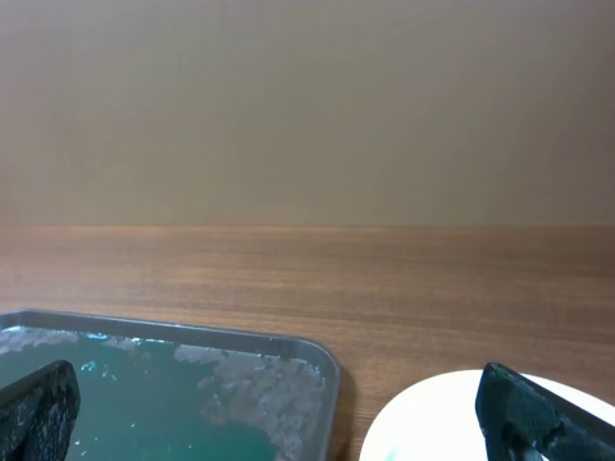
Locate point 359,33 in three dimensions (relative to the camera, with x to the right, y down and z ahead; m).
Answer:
(0.064, -0.244, 0.519)

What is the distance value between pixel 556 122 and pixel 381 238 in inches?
10.15

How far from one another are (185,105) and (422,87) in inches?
12.84

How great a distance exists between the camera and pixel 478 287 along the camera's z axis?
0.46 m

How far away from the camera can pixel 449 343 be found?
0.38 meters

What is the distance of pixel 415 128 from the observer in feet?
1.83

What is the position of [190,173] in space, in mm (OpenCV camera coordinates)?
(-183, -89, 634)

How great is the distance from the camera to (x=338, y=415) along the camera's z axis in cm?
31.6

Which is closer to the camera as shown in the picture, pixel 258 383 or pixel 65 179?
pixel 258 383

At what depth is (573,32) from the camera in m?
0.49

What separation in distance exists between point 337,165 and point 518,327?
0.31 m

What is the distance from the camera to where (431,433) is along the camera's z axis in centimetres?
28.8

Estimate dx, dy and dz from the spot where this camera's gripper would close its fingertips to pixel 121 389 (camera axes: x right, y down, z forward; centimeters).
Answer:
(-15.4, 10.4, 25.3)

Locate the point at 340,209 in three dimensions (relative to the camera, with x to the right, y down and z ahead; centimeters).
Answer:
(4.7, -3.2, 62.3)

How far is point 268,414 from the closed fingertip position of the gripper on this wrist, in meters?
0.25

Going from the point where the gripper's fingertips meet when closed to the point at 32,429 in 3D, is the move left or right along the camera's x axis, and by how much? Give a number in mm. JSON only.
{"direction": "left", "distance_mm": 45}

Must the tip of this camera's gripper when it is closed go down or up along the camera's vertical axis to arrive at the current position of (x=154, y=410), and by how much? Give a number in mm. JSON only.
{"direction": "down", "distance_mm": 110}

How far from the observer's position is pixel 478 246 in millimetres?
551

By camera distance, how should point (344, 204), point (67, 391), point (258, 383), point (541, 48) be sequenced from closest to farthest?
1. point (67, 391)
2. point (258, 383)
3. point (541, 48)
4. point (344, 204)

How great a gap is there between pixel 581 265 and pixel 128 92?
2.071 feet

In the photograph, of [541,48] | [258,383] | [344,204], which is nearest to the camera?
[258,383]

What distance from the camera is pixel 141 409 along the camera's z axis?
32.7 cm

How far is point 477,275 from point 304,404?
26.7 cm

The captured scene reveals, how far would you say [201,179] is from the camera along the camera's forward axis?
0.64 metres

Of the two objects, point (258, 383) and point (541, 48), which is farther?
point (541, 48)

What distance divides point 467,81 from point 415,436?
422 millimetres

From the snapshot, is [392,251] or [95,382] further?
[392,251]
